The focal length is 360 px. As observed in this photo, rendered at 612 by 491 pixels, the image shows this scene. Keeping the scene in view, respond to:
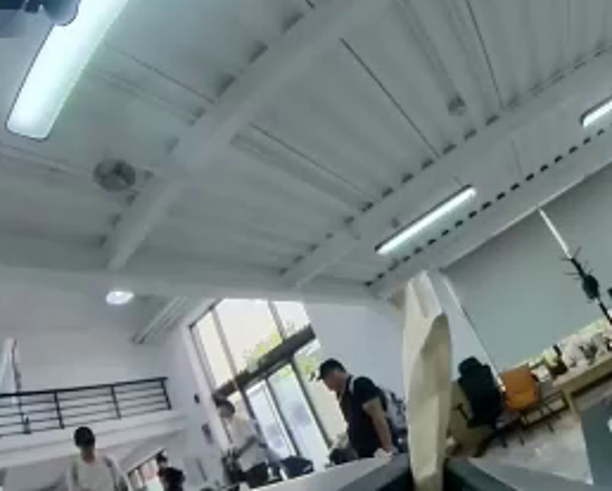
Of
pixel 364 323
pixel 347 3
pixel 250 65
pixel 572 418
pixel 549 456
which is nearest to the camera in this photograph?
pixel 347 3

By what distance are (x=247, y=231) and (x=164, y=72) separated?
5.295 feet

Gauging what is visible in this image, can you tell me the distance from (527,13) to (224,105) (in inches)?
78.84

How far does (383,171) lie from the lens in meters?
3.058

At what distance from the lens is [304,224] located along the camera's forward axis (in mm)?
3379

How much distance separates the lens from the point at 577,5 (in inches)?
72.21

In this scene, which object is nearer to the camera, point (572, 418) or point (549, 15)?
point (549, 15)

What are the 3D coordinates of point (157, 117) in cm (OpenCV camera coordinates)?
(-81.9, -68.2, 197.3)

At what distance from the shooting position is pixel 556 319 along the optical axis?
3496mm

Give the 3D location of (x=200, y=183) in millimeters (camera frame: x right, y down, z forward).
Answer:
(-719, -414, 2529)

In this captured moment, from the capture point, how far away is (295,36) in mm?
1697

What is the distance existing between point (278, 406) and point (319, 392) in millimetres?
714

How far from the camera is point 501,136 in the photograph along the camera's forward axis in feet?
9.147

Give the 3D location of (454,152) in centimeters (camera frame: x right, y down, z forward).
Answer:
(130.1, -87.7, 303.6)

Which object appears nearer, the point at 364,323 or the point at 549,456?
the point at 549,456

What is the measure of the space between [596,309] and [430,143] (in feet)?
9.435

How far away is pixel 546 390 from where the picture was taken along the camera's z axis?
10.242ft

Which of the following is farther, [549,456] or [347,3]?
[549,456]

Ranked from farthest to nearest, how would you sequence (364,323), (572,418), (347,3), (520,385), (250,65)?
1. (364,323)
2. (520,385)
3. (572,418)
4. (250,65)
5. (347,3)

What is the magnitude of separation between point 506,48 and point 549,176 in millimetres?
2410

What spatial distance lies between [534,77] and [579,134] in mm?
1708

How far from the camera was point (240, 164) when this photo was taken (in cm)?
249.9

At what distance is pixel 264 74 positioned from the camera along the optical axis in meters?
1.782
